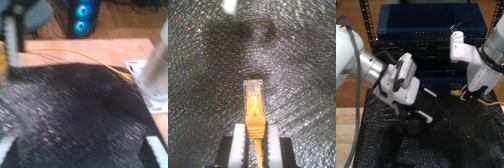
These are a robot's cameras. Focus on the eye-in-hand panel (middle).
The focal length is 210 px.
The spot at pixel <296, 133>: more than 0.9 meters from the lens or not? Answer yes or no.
no

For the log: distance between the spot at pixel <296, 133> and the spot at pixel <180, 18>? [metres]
~0.269 meters

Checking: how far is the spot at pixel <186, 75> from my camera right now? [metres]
~0.355 meters

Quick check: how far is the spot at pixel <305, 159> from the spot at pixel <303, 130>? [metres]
~0.049 meters

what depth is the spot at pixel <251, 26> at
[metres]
~0.354 meters

